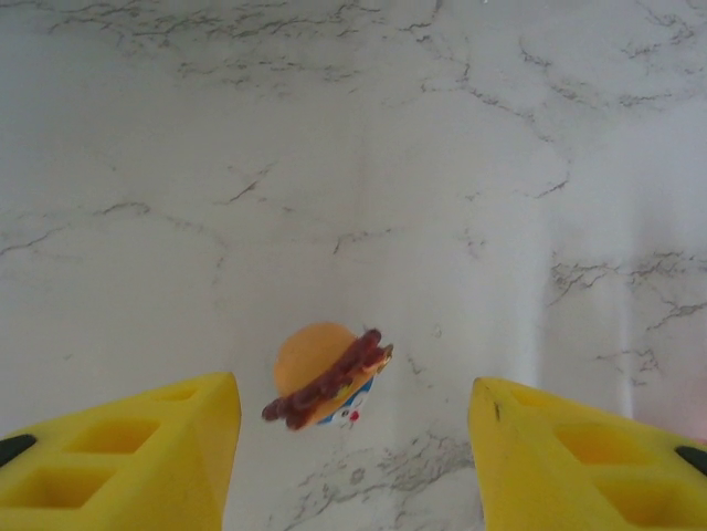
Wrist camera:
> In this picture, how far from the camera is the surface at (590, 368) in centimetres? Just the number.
16.9
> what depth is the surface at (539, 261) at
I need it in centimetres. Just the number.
17.5
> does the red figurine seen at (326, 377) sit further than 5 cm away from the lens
yes
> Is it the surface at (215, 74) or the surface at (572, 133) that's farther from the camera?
surface at (572, 133)
